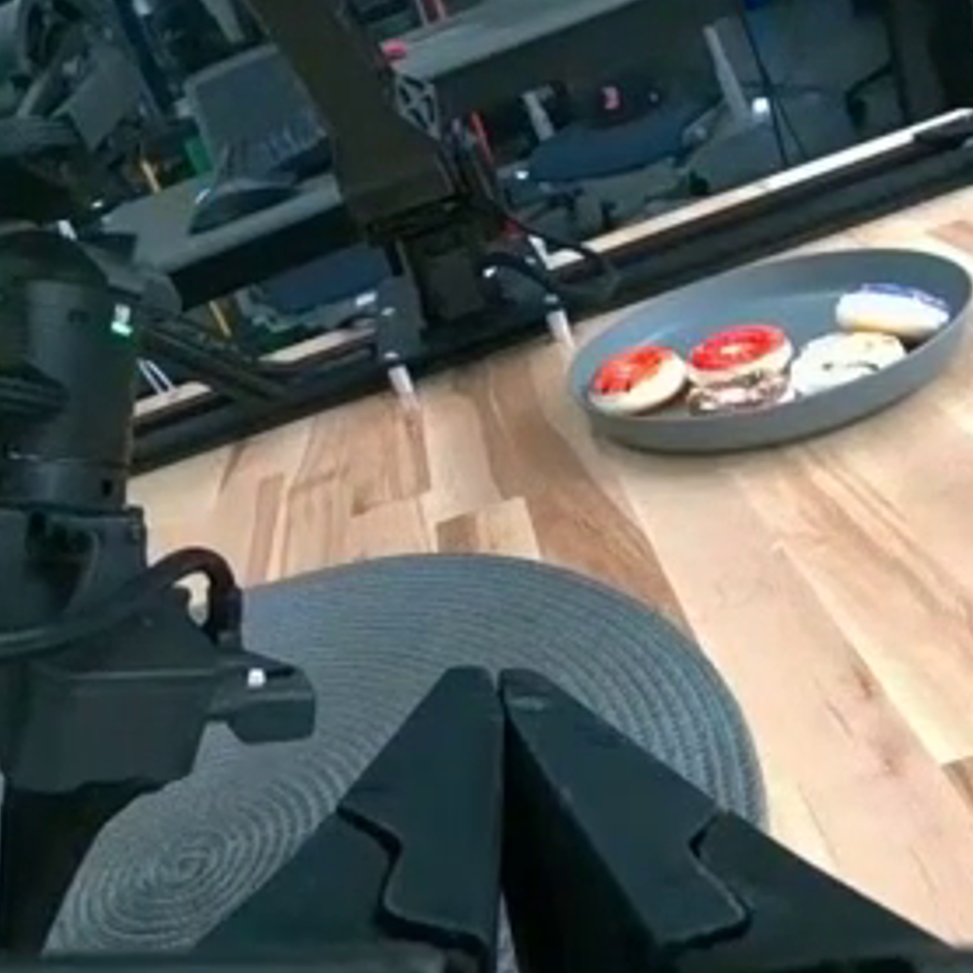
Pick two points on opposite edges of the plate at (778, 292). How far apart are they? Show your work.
Actual size ≈ 18.3 cm
Edges: (574, 398), (966, 310)
Apparent size = √((966 − 574)² + (398 − 310)²) = 402 px
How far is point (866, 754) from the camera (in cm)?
31.6
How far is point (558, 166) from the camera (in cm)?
315.6
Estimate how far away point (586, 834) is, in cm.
7.2
